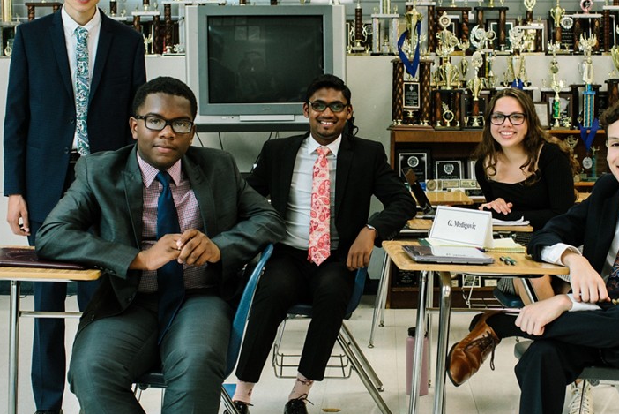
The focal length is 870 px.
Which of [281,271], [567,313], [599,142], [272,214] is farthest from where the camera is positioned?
[599,142]

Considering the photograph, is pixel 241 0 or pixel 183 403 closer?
pixel 183 403

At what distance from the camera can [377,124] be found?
605cm

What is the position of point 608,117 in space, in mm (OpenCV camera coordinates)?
(874, -261, 2487)

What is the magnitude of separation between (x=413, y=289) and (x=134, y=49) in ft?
9.92

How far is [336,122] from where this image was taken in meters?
3.35

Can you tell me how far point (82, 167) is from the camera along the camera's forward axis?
2.52 meters

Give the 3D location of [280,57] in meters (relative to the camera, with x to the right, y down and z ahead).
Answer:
(-0.17, -0.92, 5.39)

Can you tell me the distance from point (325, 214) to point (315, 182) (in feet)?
0.46

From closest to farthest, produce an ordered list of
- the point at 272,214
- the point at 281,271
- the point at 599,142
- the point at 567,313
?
1. the point at 567,313
2. the point at 272,214
3. the point at 281,271
4. the point at 599,142

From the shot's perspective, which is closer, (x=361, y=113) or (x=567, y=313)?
(x=567, y=313)

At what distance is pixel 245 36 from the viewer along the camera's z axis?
17.7 ft

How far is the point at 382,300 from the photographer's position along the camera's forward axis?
4.94 meters

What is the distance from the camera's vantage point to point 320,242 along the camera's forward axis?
323 cm

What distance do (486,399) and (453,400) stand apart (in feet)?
0.44

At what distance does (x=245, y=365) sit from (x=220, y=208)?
0.63 meters

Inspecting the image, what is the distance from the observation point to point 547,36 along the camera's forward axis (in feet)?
19.8

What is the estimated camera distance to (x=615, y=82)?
18.6 feet

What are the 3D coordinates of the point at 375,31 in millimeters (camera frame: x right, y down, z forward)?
(450, -1195, 5928)

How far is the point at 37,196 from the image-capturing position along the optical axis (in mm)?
3052

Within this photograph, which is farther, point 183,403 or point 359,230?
point 359,230

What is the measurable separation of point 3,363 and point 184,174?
7.07ft

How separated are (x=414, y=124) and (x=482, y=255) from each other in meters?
3.33
